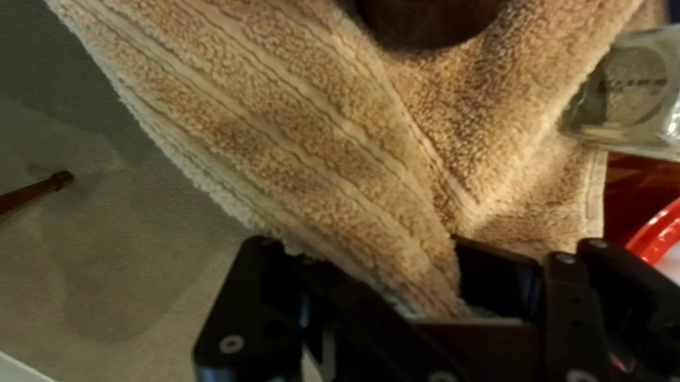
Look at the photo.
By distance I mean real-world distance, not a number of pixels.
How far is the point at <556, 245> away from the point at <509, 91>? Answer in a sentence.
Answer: The distance from the point at <556, 245> to the point at <509, 91> is 2.5 inches.
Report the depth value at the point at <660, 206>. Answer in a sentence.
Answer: Relative to the camera, the point at <660, 206> sits at a depth of 6.9 inches.
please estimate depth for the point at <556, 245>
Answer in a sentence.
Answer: From the viewpoint of this photo, the point at <556, 245> is 5.9 inches away.
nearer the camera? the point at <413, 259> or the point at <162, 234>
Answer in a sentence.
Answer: Between the point at <413, 259> and the point at <162, 234>, the one more in the foreground is the point at <413, 259>.
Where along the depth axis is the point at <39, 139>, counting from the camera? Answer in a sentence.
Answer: From the viewpoint of this photo, the point at <39, 139> is 35.3 inches away.
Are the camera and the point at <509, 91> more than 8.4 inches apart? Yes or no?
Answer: No.
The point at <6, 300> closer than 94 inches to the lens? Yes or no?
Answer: Yes.
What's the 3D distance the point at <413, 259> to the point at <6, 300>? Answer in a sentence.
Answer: The distance from the point at <413, 259> to the point at <6, 300> is 50.7 inches.
